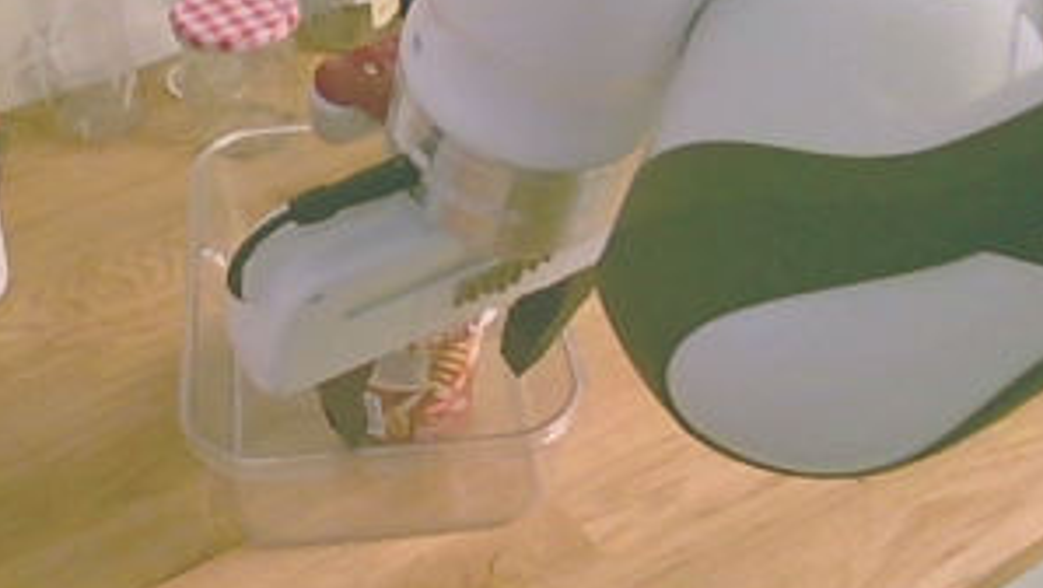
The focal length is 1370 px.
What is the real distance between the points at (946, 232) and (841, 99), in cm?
4.5
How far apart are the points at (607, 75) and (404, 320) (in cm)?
14.7
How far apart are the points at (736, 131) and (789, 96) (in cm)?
1.4
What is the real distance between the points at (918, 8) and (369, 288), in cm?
20.4
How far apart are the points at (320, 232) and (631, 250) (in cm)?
14.3
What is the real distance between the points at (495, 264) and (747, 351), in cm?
19.6
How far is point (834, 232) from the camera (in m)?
0.283
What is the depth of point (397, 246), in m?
0.448
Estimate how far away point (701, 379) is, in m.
0.313
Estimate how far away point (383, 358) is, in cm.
52.6
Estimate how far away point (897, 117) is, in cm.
29.3
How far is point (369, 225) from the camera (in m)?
0.449
